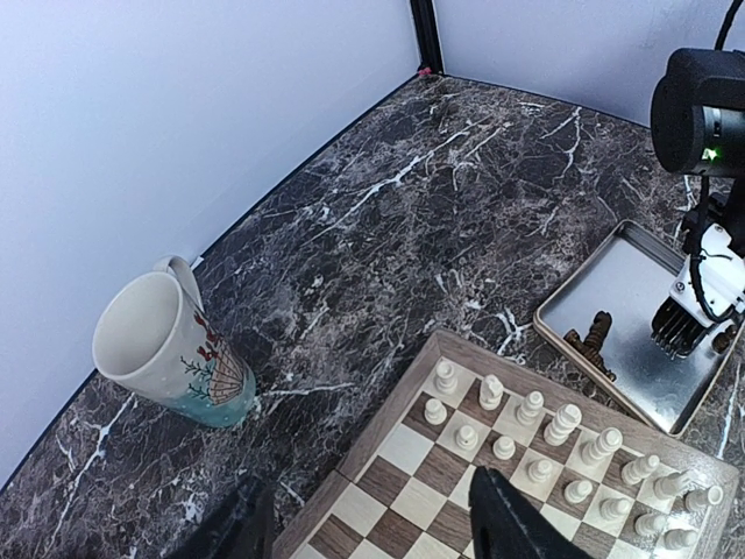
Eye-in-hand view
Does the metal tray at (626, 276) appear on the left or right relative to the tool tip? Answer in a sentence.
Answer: Measured against the claw, the metal tray at (626, 276) lies right.
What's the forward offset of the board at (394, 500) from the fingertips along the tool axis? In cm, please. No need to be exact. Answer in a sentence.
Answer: The approach-axis offset between the TCP and the board at (394, 500) is 11 cm.
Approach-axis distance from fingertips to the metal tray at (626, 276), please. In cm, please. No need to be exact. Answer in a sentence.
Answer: The axial distance from the jaws to the metal tray at (626, 276) is 24 cm.
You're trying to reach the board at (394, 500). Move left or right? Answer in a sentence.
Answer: From the hand's current position, the board at (394, 500) is to the right.
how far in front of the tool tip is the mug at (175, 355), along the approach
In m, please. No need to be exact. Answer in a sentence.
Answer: In the pointing direction, the distance still to close between the jaws and the mug at (175, 355) is 0.14 m.
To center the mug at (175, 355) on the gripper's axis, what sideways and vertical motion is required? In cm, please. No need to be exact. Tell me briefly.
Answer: You'd move 13 cm left and 6 cm down.
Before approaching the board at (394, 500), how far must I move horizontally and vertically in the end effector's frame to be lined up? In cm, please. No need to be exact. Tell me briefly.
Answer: Move 2 cm right and 16 cm down.
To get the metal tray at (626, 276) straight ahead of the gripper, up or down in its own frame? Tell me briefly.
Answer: Move down.
